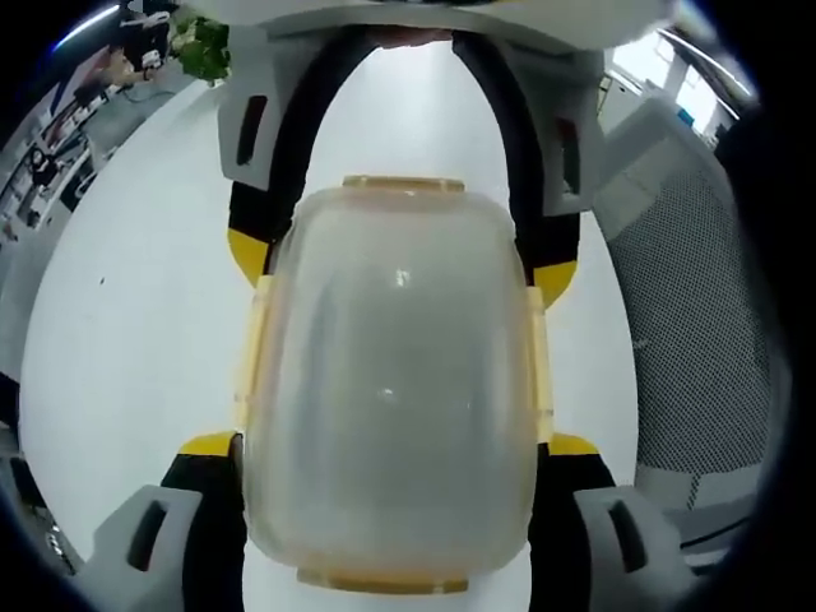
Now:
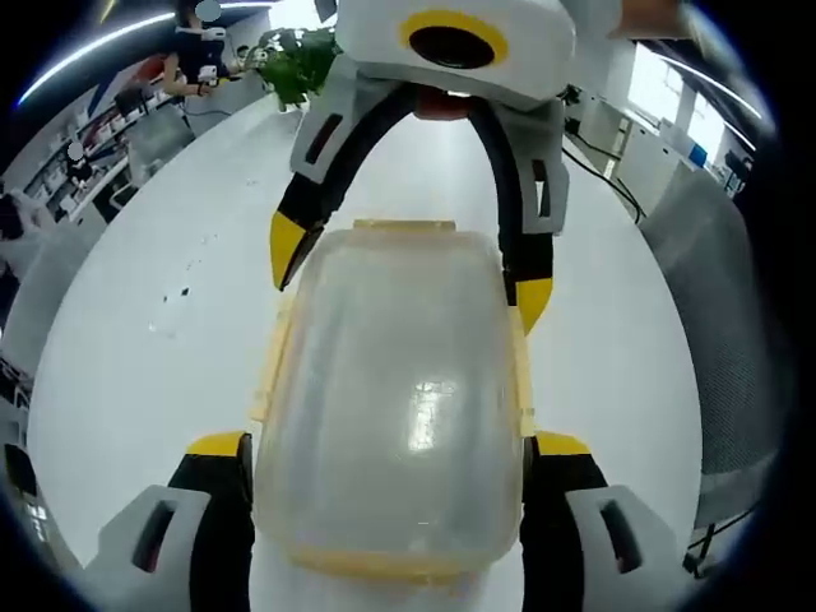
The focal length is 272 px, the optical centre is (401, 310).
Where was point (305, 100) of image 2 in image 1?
[229, 74]
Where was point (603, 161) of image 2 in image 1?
hidden
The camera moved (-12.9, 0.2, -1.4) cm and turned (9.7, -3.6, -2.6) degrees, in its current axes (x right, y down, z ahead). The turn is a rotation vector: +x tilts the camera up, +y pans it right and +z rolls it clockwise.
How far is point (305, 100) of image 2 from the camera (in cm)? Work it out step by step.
In image 1: (229, 74)
Lens distortion: too large to triangulate
Estimated depth ≈ 49.6 cm
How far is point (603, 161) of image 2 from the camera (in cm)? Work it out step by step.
In image 1: hidden, so can't triangulate
Estimated depth ≈ 215.3 cm
